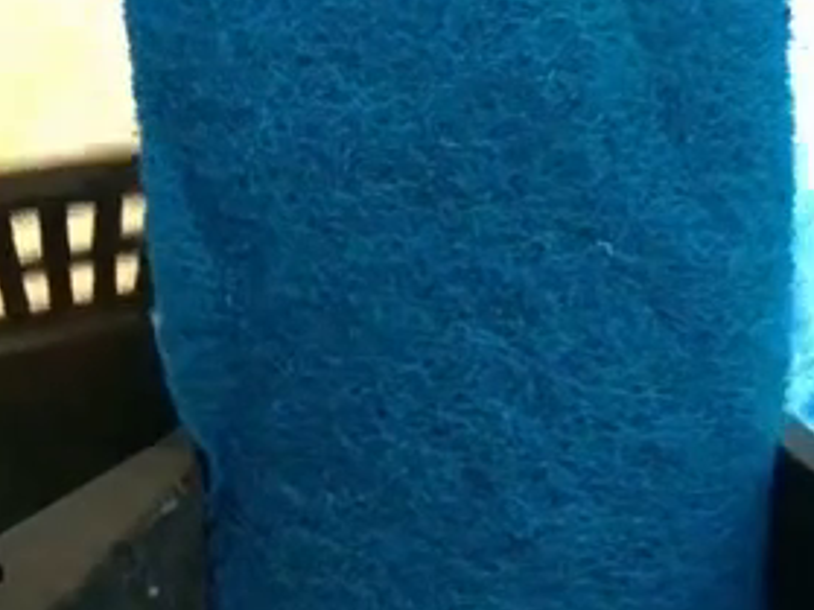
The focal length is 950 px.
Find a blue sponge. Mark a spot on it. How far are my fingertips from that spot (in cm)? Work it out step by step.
Where the fingertips would meet: pixel (496, 477), depth ≈ 10.9 cm
Blue sponge: pixel (456, 348), depth ≈ 8.4 cm
Ahead = object depth - fingertip depth = 8.4 - 10.9 = -2.5 cm
Right of the fingertips ≈ -0.6 cm
Down from the fingertips ≈ -1.6 cm
Total distance = sqrt(ahead^2 + right^2 + down^2) = sqrt((-2.5)^2 + (-0.6)^2 + (-1.6)^2) = 3.0 cm
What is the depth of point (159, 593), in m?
0.084
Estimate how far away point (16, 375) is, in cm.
15.9
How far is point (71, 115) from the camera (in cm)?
16.8
